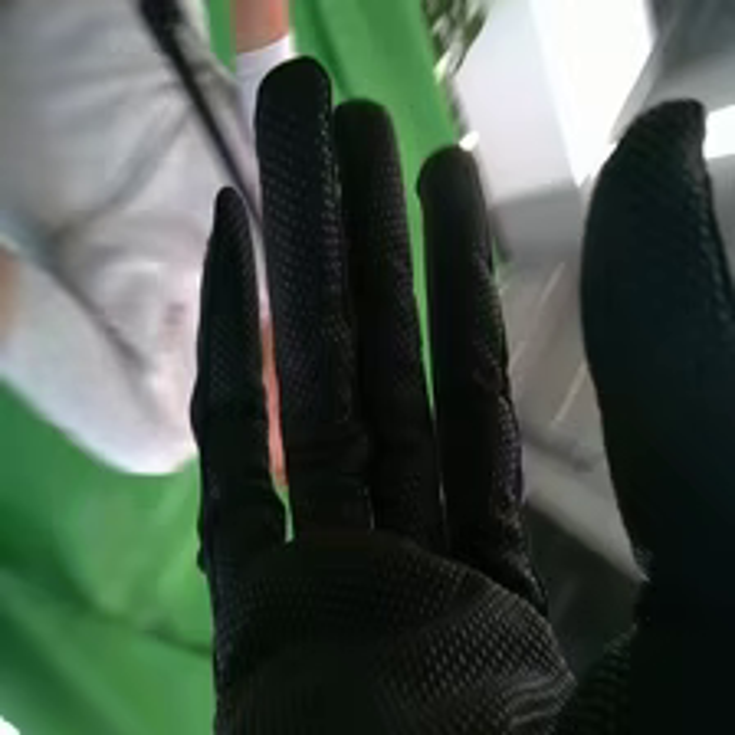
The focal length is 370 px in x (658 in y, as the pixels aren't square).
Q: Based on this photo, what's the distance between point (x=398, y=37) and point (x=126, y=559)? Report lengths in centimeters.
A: 132 centimeters
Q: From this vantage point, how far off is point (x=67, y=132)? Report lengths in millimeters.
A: 536 millimeters
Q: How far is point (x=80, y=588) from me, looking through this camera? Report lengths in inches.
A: 42 inches
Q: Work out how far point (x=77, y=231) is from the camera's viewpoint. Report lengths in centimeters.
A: 57 centimeters
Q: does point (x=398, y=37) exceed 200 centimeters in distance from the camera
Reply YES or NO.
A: NO
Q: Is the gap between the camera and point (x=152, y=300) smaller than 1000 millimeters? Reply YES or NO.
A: YES
